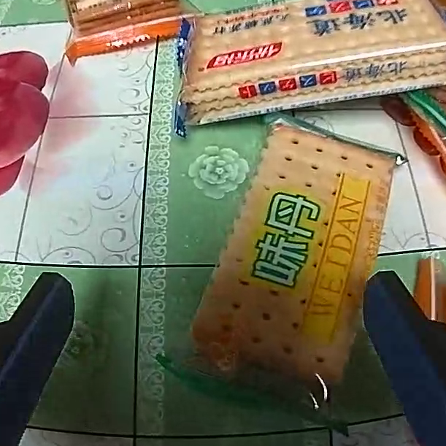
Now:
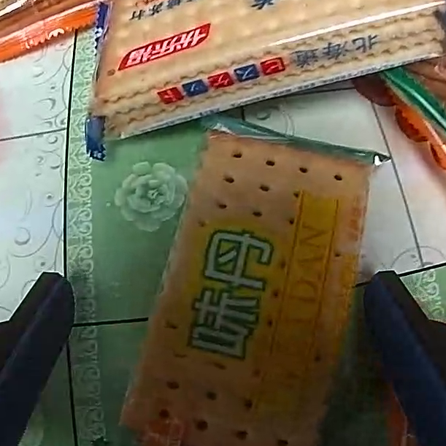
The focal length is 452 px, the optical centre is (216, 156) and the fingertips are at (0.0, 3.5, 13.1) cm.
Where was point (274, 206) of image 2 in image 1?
[321, 180]
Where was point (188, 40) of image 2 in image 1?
[264, 52]
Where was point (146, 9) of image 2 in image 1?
[226, 27]
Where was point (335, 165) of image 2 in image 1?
[367, 157]
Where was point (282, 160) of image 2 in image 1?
[328, 149]
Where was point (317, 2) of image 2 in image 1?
[364, 35]
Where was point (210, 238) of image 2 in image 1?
[273, 198]
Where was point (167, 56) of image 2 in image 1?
[247, 62]
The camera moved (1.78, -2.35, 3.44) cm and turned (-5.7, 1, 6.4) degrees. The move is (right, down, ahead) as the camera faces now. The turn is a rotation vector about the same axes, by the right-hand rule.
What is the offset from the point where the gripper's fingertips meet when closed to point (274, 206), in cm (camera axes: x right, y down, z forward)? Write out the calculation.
Same point in image 1: (321, 180)
Lens distortion: small
Corrected for the turn = (321, 180) rotated by (5.7, -1, -6.4) degrees = (312, 124)
Disparity in y = 124 - 206 = -82 px
Pixels from centre = 124 - 156 = -32 px
Depth = (focal length × move down - pixels from centre × move ahead) / disparity = (452 × (-2.35) - (-32) × 3.44) / (-82) = (-1062.2 - (-110.08)) / (-82) = -952.12 / (-82) = 11.6 cm
Right of the camera = (x - centre x) × depth / focal length = (274 - 216) × 11.6 / 452 = 1.5 cm
Down from the camera = (y - centre y) × depth / focal length = (206 - 156) × 11.6 / 452 = 1.3 cm
From the fingertips = (right, down, depth) - fingertips = (1.5, 1.3, 11.6) - (0.0, 3.5, 13.1) = (1.5, -2.2, -1.5) cm
Would the fingertips close on that exact spot? no
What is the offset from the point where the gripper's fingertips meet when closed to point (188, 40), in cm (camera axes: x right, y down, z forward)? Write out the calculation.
Same point in image 1: (264, 52)
Lens distortion: small
Corrected for the turn = (264, 52) rotated by (5.7, -1, -6.4) degrees = (243, -1)
Disparity in x = 243 - 188 = 55 px
Pixels from centre = 243 - 216 = 27 px
Depth = (focal length × move right - pixels from centre × move ahead) / disparity = (452 × 1.78 - 27 × 3.44) / 55 = (804.56 - 92.88) / 55 = 711.68 / 55 = 12.9 cm
Right of the camera = (x - centre x) × depth / focal length = (188 - 216) × 12.9 / 452 = -0.8 cm
Down from the camera = (y - centre y) × depth / focal length = (40 - 156) × 12.9 / 452 = -3.3 cm
From the fingertips = (right, down, depth) - fingertips = (-0.8, -3.3, 12.9) - (0.0, 3.5, 13.1) = (-0.8, -6.8, -0.2) cm
Would the fingertips close on that exact spot? no
